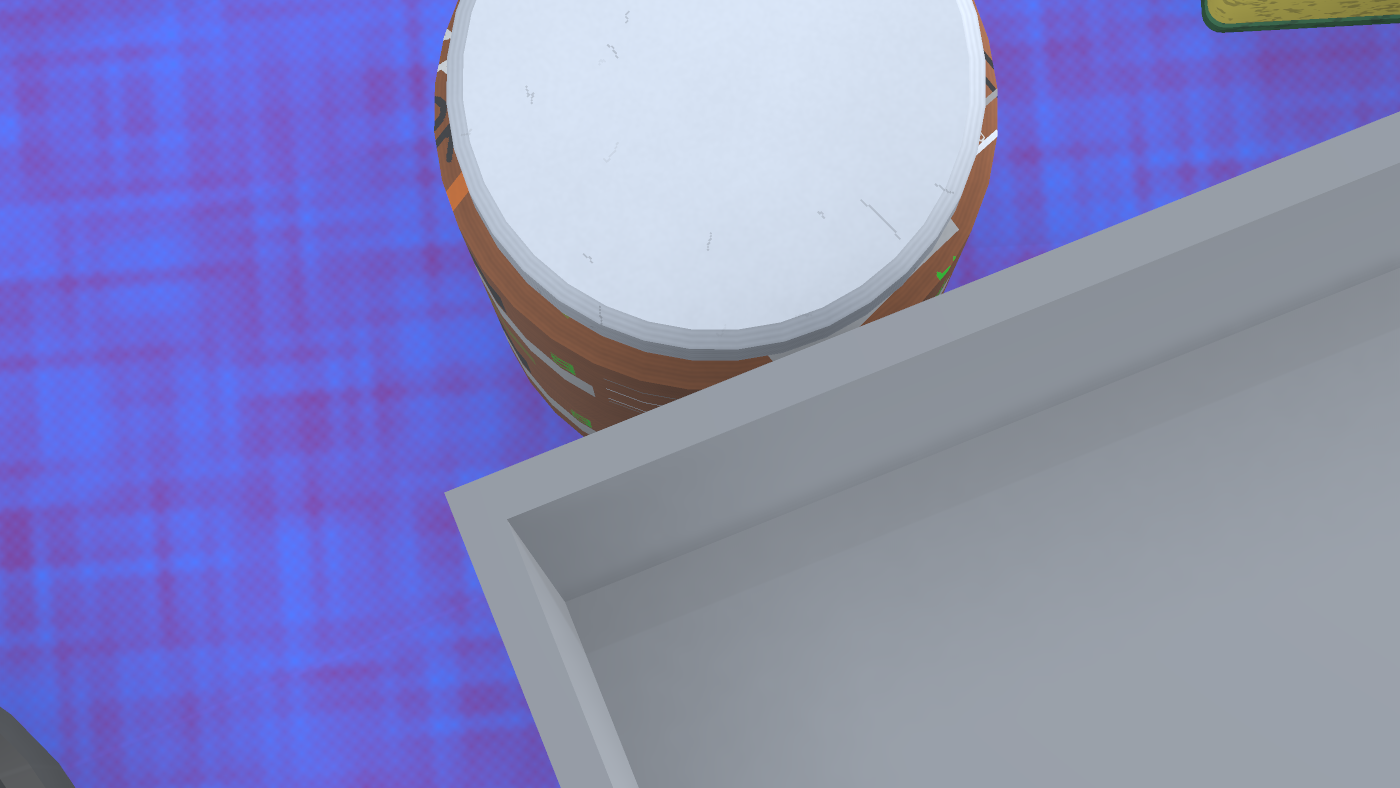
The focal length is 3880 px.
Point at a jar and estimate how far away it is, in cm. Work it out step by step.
Location: (706, 179)
Edge pixels: (455, 218), (975, 218)
Apparent span = 975 - 455 = 520 px
Real span ~ 6.2 cm
Depth = focal length * real span / apparent span = 3880 * 6.2 / 520 = 46.3 cm
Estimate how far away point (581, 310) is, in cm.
44.1
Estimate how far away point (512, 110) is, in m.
0.44
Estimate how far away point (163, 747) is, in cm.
58.3
